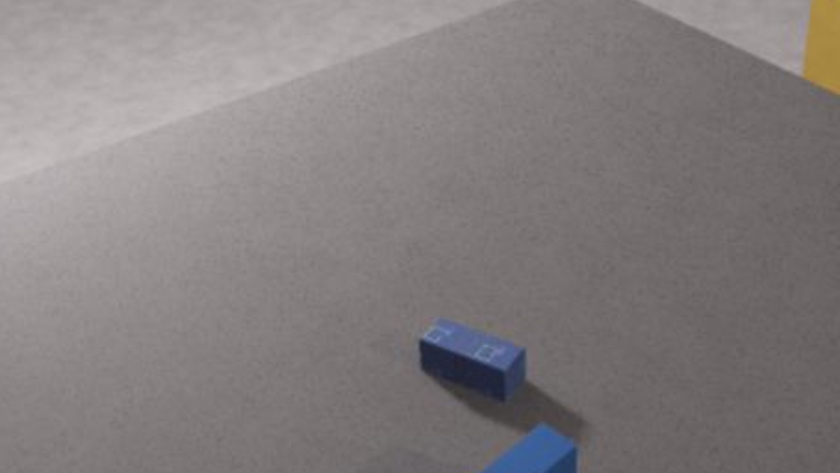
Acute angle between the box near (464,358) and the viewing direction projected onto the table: 55 degrees
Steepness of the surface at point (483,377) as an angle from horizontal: 90 degrees
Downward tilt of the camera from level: 35 degrees
